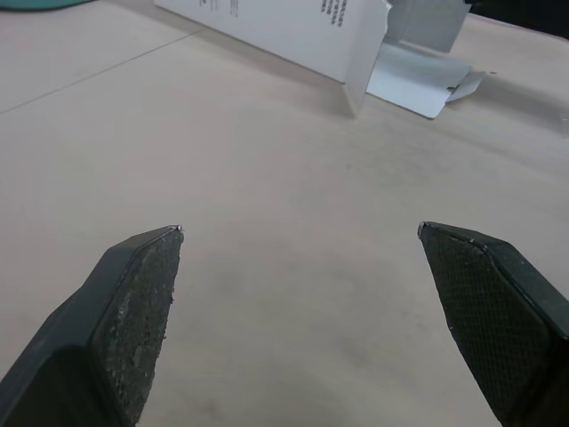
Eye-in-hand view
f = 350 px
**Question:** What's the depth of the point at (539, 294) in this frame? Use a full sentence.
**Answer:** The distance from the camera to the point at (539, 294) is 6 centimeters.

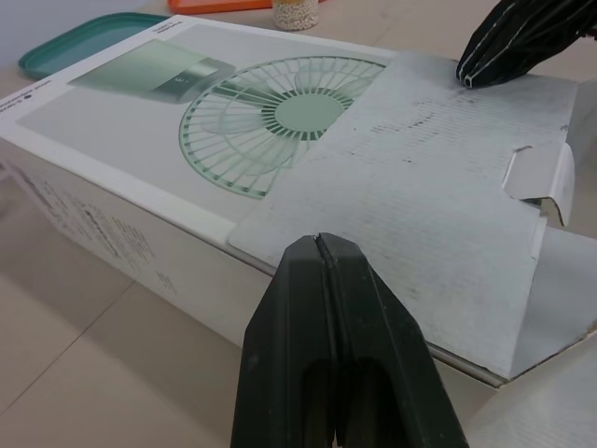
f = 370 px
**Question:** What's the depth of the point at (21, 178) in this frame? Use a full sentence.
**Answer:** The distance from the camera to the point at (21, 178) is 19 centimeters.

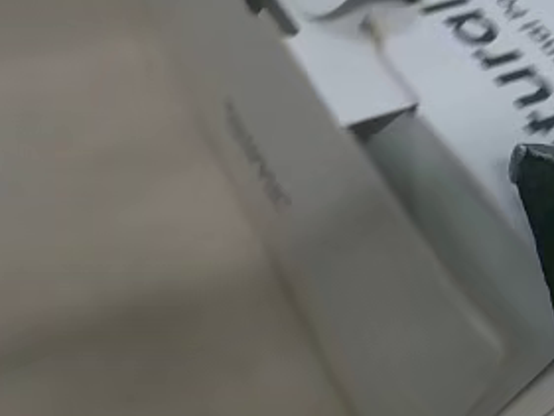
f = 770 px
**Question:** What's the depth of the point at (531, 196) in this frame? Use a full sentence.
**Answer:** The distance from the camera to the point at (531, 196) is 10 centimeters.

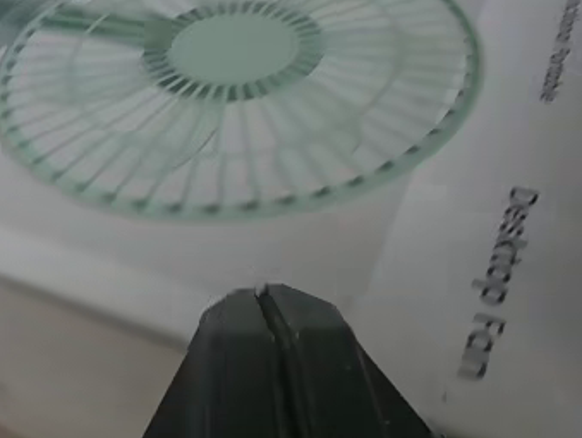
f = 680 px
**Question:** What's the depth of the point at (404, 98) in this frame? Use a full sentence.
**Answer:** The distance from the camera to the point at (404, 98) is 14 centimeters.

